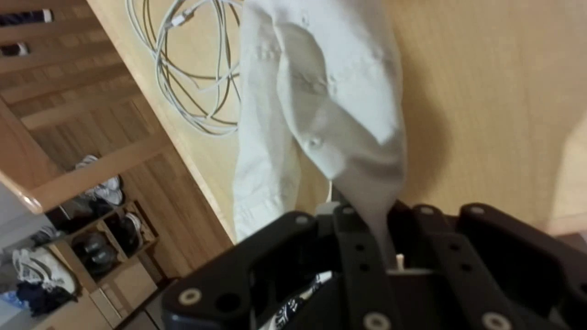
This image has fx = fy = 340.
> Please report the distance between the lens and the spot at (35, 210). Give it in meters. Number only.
0.443
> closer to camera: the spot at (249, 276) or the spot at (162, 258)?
spot at (249, 276)
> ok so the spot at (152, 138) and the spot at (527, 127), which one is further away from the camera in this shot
spot at (152, 138)
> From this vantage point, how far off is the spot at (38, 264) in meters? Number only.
1.758
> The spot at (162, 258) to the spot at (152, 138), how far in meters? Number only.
1.704
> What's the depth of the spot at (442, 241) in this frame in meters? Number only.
0.101
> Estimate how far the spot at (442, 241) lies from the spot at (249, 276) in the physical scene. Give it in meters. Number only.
0.058
